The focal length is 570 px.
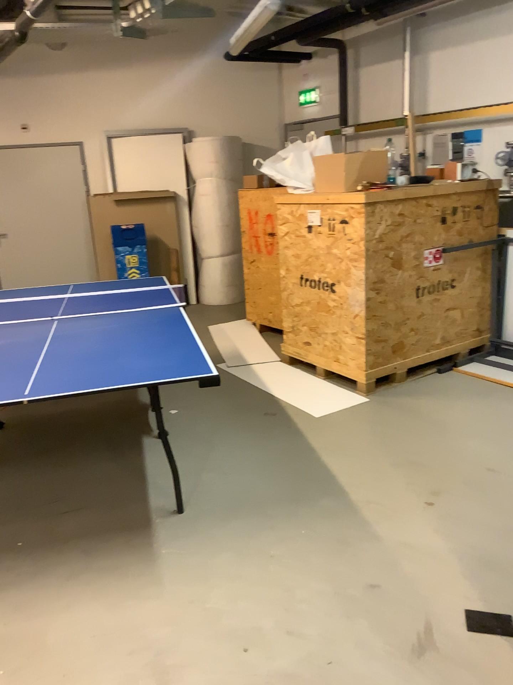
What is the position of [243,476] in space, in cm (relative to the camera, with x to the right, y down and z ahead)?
(-6, 75, 300)

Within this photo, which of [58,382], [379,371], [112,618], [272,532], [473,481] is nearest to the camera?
[112,618]

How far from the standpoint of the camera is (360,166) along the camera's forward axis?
3779mm

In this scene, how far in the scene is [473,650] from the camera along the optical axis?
1.84m

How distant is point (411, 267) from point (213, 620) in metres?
2.82

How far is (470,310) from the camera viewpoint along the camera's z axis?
451cm

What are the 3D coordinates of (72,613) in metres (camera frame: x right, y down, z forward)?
(-0.68, 1.03, 2.10)

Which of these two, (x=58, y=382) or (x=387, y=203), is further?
(x=387, y=203)

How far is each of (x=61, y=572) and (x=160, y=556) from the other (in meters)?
0.40

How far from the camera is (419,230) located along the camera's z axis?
402 cm

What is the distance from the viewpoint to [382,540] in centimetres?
241

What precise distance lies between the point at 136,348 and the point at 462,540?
170cm

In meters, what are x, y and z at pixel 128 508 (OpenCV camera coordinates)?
(-0.62, 0.84, 2.76)

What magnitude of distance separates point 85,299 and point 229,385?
1.25 meters

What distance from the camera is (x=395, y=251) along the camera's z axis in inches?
155

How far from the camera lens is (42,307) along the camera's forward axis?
3.59m

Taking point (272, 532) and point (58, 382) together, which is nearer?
point (58, 382)

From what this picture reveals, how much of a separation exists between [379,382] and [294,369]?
715 millimetres

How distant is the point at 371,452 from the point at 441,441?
42 centimetres

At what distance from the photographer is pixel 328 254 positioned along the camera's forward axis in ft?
13.2

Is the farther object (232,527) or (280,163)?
(280,163)

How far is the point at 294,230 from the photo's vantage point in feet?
14.3

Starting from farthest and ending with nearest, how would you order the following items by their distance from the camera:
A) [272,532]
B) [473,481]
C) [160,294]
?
[160,294]
[473,481]
[272,532]
